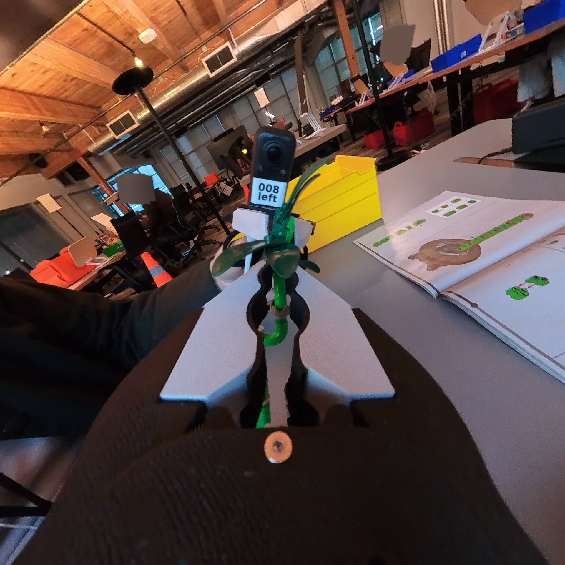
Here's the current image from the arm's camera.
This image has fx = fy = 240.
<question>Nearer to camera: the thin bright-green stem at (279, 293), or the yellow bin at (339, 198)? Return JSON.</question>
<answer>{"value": "thin bright-green stem"}</answer>
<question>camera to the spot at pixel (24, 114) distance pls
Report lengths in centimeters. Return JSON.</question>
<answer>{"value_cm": 374.9}</answer>
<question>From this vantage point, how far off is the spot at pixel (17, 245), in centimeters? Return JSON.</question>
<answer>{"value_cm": 453.8}</answer>
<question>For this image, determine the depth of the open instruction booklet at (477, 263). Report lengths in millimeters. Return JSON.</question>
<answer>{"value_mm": 243}</answer>
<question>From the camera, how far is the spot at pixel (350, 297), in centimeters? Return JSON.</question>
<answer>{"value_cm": 30.1}</answer>
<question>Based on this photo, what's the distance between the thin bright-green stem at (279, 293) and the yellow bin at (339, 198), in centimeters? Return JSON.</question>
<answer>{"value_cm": 31.8}</answer>
